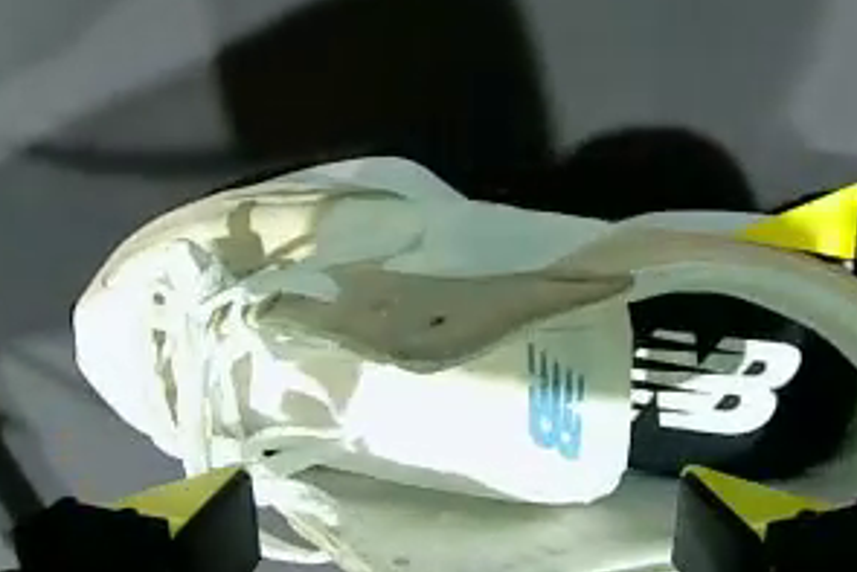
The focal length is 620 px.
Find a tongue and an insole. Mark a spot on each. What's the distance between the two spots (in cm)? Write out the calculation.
Tongue: at (524, 419), depth ≈ 14.3 cm
Insole: at (742, 390), depth ≈ 16.0 cm
Gap in the image plane ≈ 6.2 cm
Depth gap = 16.0 - 14.3 = 1.7 cm
Distance = √(gap in the image plane² + depth gap²) = √(6.2² + 1.7²) = 6.4 cm
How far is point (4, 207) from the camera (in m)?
0.268
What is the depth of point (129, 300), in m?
0.178
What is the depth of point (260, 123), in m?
0.227
